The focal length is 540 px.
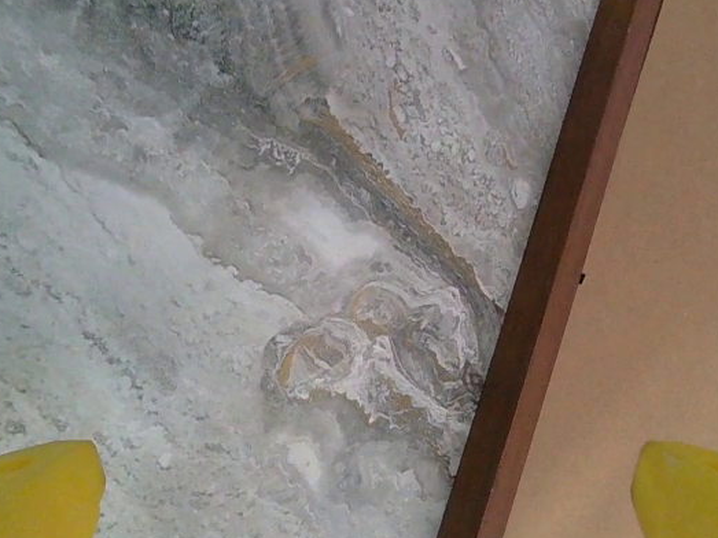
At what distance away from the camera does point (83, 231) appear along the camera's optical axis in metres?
0.108

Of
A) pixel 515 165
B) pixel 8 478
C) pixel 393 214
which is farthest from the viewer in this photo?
pixel 515 165

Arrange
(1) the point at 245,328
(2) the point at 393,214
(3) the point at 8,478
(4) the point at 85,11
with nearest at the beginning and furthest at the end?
1. (3) the point at 8,478
2. (4) the point at 85,11
3. (1) the point at 245,328
4. (2) the point at 393,214

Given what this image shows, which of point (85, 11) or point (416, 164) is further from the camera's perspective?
point (416, 164)

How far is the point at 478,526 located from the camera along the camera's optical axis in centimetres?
18.1

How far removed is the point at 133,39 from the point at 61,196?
0.116 ft

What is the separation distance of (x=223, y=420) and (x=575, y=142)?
0.505 feet

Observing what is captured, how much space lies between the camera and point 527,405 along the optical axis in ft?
0.624

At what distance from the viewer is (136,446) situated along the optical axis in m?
0.120

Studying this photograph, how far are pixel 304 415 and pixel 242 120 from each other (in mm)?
78

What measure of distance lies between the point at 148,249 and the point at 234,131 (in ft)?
0.109

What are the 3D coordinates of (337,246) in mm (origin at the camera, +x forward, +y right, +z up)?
(146, -6, 6)

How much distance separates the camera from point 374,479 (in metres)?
0.165

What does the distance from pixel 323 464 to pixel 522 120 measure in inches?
5.11

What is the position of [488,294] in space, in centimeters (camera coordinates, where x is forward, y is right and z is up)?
(18.5, 4.4, -0.9)

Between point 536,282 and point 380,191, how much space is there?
0.240 ft

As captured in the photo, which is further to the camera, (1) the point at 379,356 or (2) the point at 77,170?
(1) the point at 379,356

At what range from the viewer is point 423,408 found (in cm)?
17.4

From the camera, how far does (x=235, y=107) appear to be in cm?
12.4

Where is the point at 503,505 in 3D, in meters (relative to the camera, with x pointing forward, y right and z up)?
(0.192, 0.052, -0.085)

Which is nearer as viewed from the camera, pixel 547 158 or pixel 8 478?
pixel 8 478

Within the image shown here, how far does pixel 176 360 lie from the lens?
12.3 cm

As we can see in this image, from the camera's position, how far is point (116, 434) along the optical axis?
11.7 centimetres
